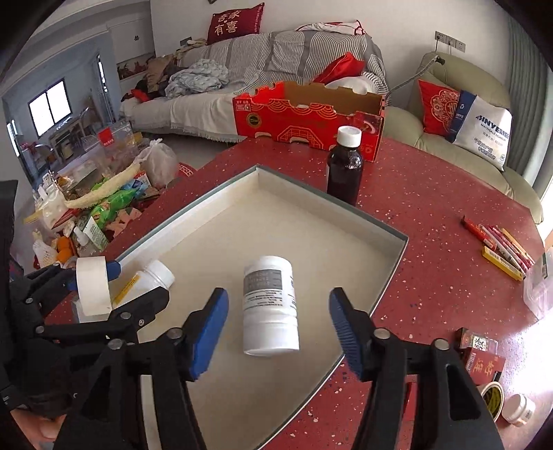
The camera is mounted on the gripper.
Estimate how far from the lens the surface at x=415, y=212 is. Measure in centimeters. 25.2
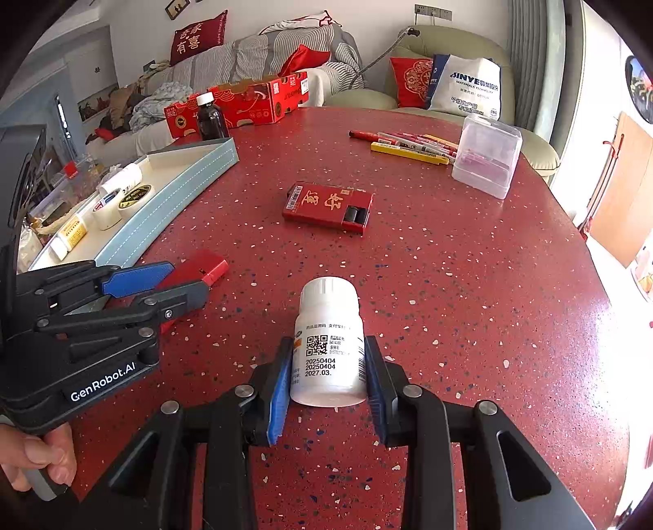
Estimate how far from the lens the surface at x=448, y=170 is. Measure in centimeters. 26.1
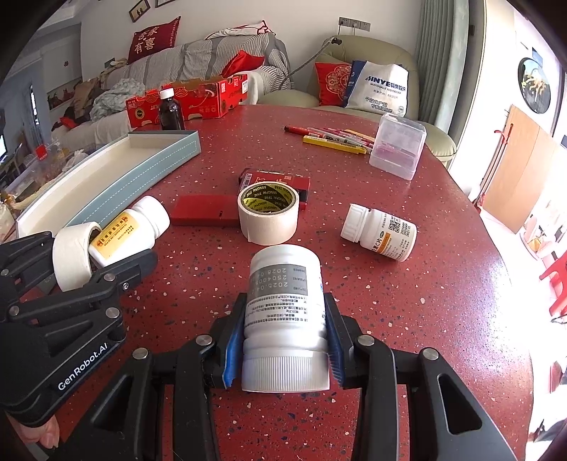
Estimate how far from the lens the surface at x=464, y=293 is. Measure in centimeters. 14.3
